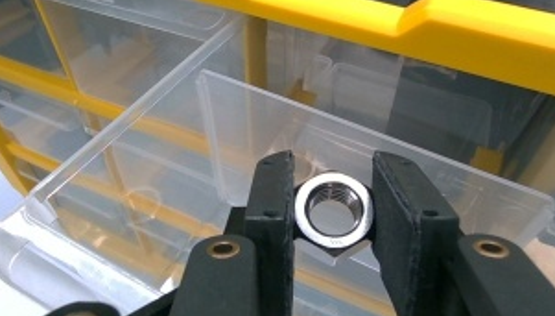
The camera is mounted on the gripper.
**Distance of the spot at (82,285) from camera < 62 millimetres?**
no

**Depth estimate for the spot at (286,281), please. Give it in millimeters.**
approx. 79 millimetres

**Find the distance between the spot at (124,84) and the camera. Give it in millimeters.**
approx. 227 millimetres

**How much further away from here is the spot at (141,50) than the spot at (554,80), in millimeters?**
approx. 91 millimetres

